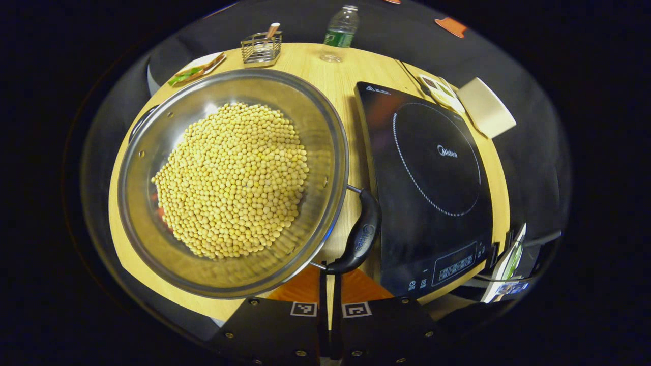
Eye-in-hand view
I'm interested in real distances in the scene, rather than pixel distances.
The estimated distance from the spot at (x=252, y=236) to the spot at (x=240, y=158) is 97 millimeters.
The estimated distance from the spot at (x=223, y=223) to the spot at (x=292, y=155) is 112 millimeters.
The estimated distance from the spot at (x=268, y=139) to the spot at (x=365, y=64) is 341 millimeters.
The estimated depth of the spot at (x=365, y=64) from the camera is 282 millimeters.
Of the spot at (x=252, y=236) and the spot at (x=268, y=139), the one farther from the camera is the spot at (x=268, y=139).
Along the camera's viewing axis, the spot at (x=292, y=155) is 170 millimeters out.
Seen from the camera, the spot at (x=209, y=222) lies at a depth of 136 millimeters.
